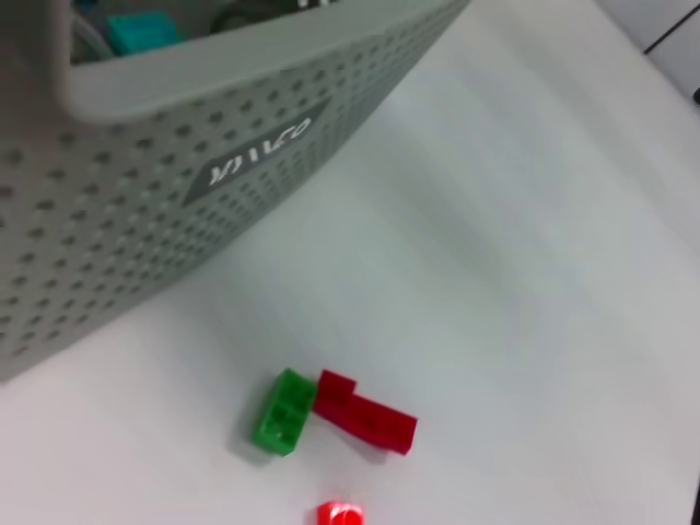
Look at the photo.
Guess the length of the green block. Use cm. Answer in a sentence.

The span of the green block along its longest direction is 3.3 cm.

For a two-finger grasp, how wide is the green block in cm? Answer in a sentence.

The estimated width of the green block is 1.8 cm.

